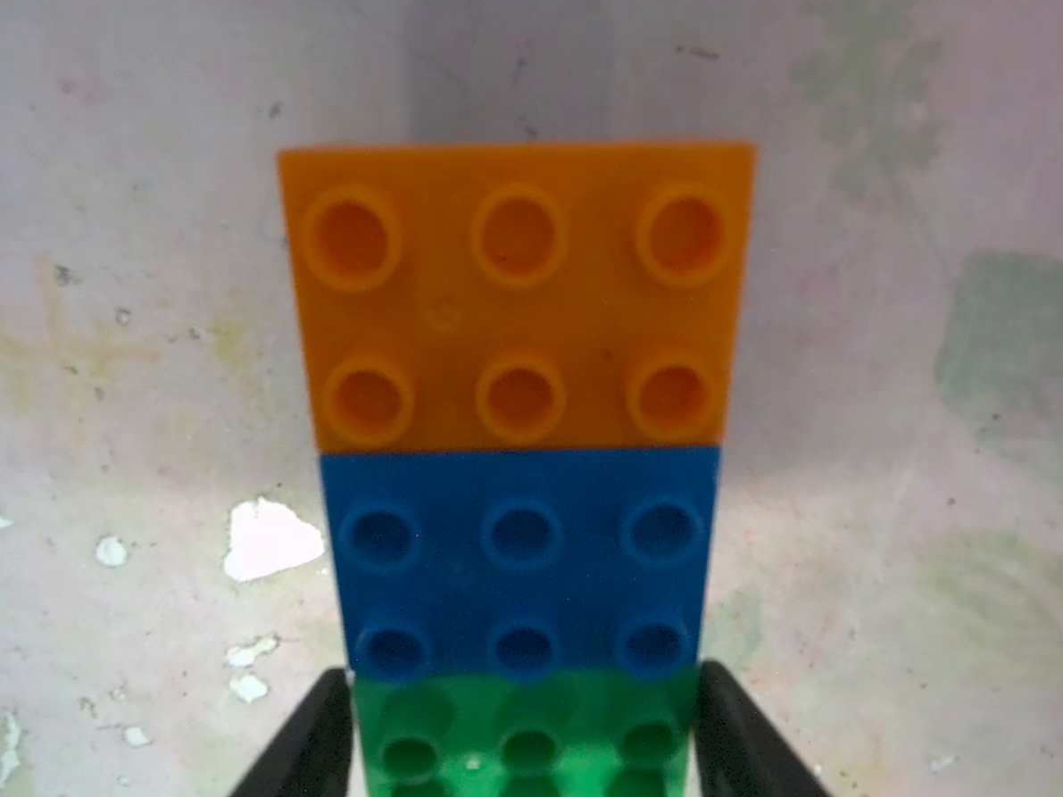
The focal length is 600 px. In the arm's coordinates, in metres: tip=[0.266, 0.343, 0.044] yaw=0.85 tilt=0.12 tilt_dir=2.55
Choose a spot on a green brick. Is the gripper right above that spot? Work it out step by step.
Green brick: at (528, 766)
Going straight down, the gripper lands at: (511, 690)
Error right in the picture ≈ 0.002 m
Error up in the picture ≈ -0.006 m
Picture right, in the arm's axes = (cos(yaw), sin(yaw)) = (cos(0.85), sin(0.85)) = (0.660, 0.751)
Picture up, in the arm's axes = (-sin(yaw), cos(yaw)) = (-0.751, 0.660)
Move = error right * picture right + error up * picture up = 0.002 * (0.660, 0.751) + (-0.006) * (-0.751, 0.660) = (0.006, -0.002) m
Goal = tip + move = (0.266, 0.343) + (0.006, -0.002) = (0.272, 0.341) m
Distance to move = sqrt(0.006^2 + (-0.002)^2) = 0.006 m
Lined up (within 0.02 m)? 0.006 < 0.02, so yes
